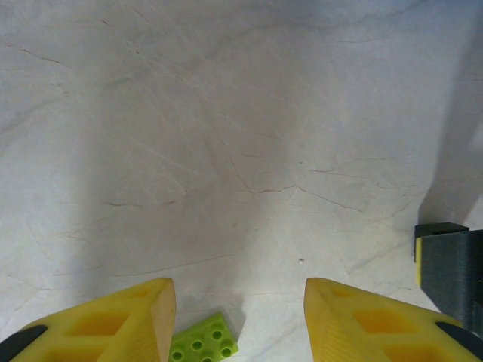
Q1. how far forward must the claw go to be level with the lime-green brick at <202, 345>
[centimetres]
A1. 7.6 cm ahead.

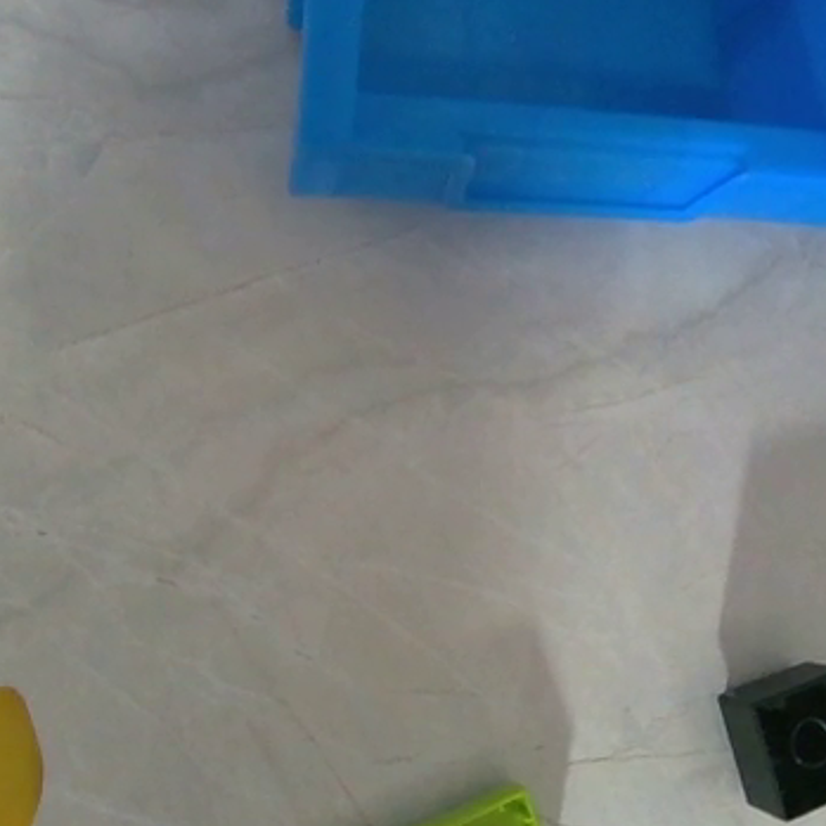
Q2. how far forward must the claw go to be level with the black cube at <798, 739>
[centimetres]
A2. 11.2 cm ahead.

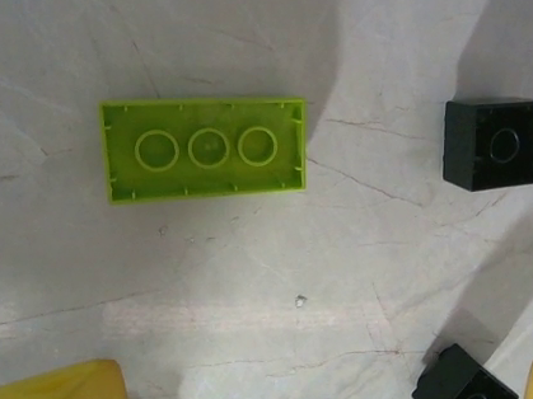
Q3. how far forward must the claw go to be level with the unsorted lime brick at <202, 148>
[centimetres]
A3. 8.4 cm ahead.

